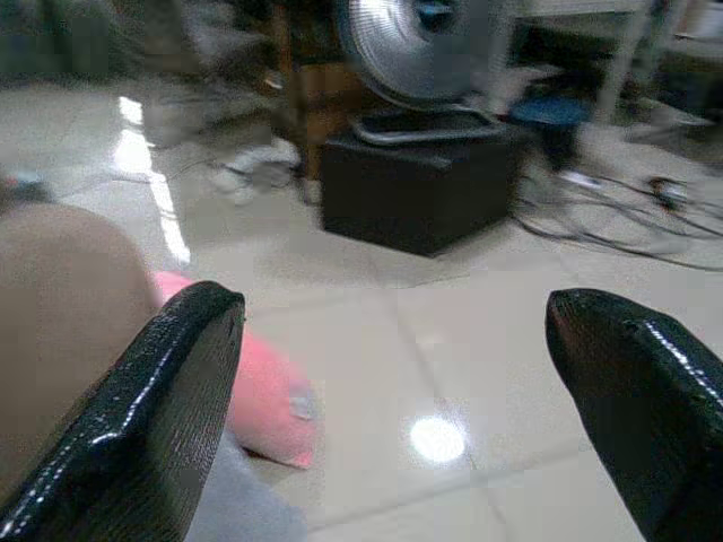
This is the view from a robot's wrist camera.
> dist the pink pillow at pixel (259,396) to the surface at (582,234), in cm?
108.8 cm
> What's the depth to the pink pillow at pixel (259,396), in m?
0.764 m
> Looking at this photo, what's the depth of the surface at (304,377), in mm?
972 mm
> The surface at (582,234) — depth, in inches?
54.3 in
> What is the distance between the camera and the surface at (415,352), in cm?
103.3 cm
